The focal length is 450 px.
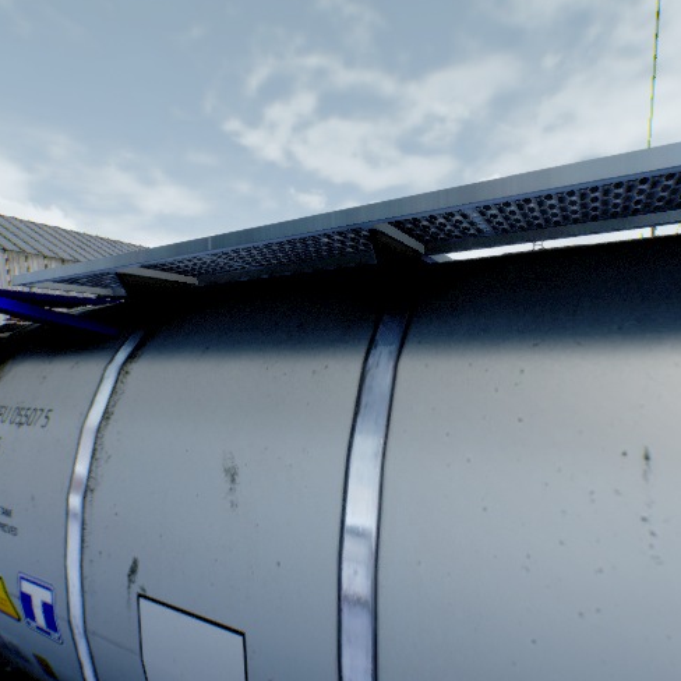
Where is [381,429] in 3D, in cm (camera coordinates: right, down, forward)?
(14, 30, 147)

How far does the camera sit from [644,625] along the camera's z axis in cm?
101

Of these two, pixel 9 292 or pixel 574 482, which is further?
pixel 9 292

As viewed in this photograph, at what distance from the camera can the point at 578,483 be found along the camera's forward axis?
3.75 feet

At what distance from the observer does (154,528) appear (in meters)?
1.87

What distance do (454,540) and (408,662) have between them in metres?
0.39

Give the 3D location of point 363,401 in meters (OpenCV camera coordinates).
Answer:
(0.08, 0.21, 1.55)

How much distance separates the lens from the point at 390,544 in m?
1.35

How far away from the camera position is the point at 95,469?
2135 millimetres

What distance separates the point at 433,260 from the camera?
218 cm

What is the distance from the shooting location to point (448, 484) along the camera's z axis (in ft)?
4.29

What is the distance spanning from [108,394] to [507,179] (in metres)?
2.06

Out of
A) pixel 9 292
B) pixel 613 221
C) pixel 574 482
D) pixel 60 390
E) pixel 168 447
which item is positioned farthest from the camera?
pixel 9 292

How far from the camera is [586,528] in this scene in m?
1.11

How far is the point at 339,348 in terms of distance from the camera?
5.66ft

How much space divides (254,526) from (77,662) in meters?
1.48

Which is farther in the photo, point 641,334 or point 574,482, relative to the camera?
point 641,334

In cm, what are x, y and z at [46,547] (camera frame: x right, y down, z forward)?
(-147, 104, 226)

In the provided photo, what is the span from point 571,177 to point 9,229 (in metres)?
52.1

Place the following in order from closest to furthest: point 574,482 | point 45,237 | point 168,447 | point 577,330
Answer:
point 574,482 → point 577,330 → point 168,447 → point 45,237

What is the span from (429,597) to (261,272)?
5.99ft

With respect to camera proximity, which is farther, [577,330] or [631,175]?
[577,330]

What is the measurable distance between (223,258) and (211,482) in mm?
1088
